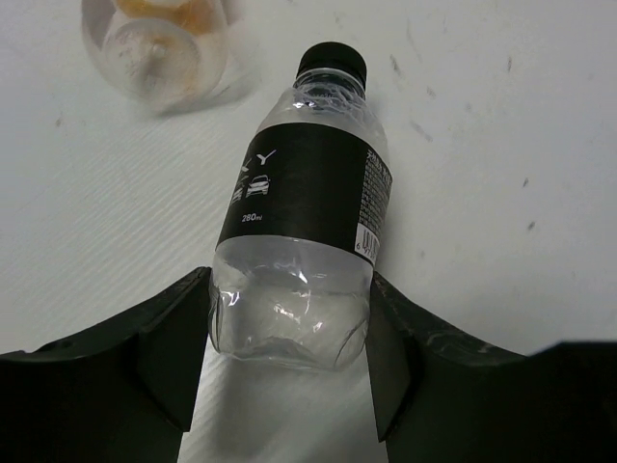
less depth (the white table at (501, 145) vs the spot at pixel (100, 382))	the spot at pixel (100, 382)
the spot at pixel (167, 323) camera distance	9.8 cm
distance camera to the spot at pixel (319, 161)	12.4 cm
